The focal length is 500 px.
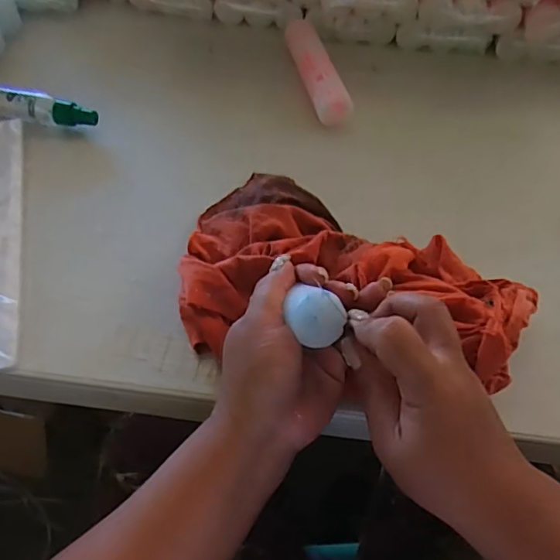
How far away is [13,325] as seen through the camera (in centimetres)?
36.4

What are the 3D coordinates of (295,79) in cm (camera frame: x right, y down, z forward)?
(1.6, -21.0, 52.5)

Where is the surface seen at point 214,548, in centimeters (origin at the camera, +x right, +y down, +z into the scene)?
(-3.5, 14.4, 26.9)

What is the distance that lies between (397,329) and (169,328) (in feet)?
0.600

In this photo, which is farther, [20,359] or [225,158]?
[225,158]

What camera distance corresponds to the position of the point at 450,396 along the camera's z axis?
24.4cm

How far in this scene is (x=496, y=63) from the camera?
56.0 cm

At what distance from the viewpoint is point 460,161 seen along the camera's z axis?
18.22 inches

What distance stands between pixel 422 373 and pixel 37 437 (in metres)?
0.805

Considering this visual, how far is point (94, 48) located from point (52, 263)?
30.7 centimetres

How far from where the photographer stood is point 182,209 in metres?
0.436

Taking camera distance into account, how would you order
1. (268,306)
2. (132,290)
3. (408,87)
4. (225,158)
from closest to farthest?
(268,306) < (132,290) < (225,158) < (408,87)

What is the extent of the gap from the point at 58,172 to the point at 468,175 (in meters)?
0.371

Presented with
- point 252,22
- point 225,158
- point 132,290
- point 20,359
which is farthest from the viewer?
point 252,22

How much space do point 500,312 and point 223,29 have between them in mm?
474

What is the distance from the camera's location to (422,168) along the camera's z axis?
1.521 feet

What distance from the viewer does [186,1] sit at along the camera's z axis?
0.586 m

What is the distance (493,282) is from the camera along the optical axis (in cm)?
33.5

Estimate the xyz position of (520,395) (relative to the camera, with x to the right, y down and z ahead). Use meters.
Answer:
(0.168, 0.081, 0.350)

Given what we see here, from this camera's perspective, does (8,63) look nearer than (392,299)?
No

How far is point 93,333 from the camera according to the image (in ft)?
1.198

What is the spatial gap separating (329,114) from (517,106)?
0.193 meters

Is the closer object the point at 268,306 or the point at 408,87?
the point at 268,306
